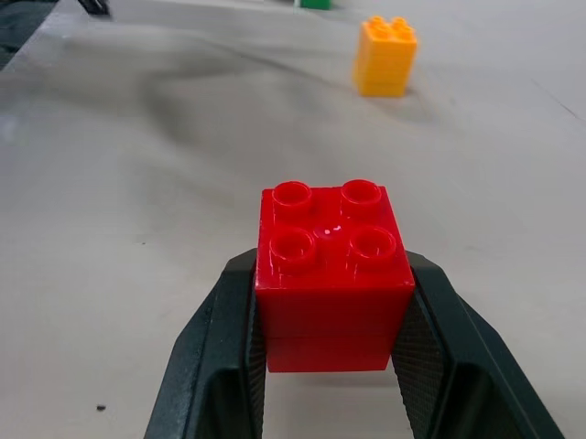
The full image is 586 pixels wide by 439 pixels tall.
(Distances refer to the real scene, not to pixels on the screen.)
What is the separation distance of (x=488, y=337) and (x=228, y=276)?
0.163ft

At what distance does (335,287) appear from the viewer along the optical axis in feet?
0.22

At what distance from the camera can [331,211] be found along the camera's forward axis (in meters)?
0.08

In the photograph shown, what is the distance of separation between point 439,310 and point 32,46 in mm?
315

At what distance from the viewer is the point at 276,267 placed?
0.07 meters

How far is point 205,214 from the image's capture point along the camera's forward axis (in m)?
0.15

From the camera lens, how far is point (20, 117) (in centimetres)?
19.5

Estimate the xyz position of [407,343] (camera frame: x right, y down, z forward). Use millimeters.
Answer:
(24, 25, 73)

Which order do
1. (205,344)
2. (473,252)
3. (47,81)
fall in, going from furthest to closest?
(47,81) → (473,252) → (205,344)

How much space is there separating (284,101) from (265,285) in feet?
0.59

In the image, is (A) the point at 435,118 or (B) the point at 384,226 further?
(A) the point at 435,118

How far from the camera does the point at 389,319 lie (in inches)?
2.92

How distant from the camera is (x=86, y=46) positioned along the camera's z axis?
0.26 meters

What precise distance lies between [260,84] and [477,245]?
6.49 inches

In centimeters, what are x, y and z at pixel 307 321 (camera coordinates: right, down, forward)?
(0.4, 2.1, 7.4)

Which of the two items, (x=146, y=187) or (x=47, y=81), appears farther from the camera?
(x=47, y=81)

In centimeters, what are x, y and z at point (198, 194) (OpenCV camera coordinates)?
(-4.1, -1.1, 16.3)

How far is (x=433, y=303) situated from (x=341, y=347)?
2.4 cm

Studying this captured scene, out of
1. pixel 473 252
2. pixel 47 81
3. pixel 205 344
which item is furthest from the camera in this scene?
pixel 47 81

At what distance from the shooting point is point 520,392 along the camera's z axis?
5.7 centimetres

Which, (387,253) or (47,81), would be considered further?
(47,81)

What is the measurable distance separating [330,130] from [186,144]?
82 mm

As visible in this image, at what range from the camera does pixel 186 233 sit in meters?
0.15
